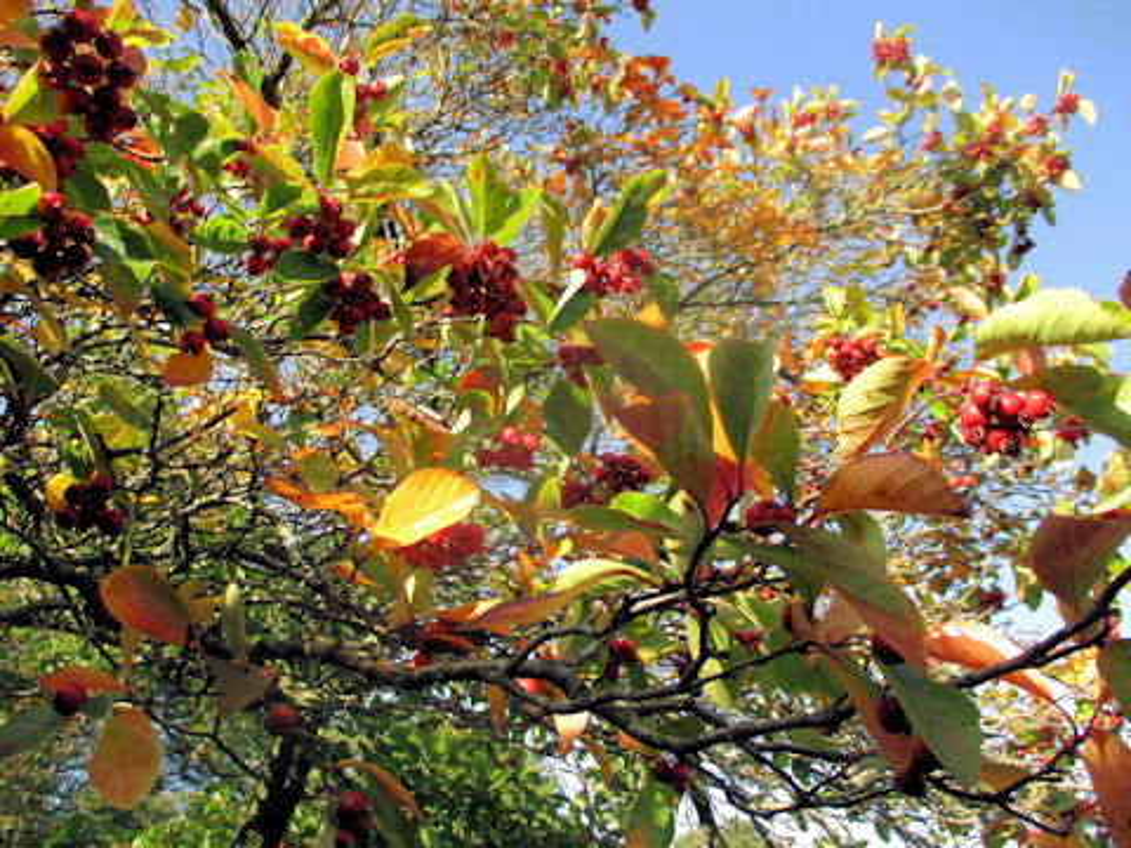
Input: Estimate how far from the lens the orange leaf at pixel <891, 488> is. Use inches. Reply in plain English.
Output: From where the picture was taken, the orange leaf at pixel <891, 488> is about 13.9 inches away.
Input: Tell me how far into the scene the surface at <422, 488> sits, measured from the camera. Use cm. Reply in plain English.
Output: In this image, the depth of the surface at <422, 488> is roughly 45.8 centimeters.
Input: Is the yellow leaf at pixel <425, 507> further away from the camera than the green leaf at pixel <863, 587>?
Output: yes
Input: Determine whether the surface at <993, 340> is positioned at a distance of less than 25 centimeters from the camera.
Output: no
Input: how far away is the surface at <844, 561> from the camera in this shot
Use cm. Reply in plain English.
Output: Looking through the camera, the surface at <844, 561> is about 34.1 centimeters away.
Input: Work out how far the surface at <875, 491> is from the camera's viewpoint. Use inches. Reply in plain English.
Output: The depth of the surface at <875, 491> is 14.1 inches.
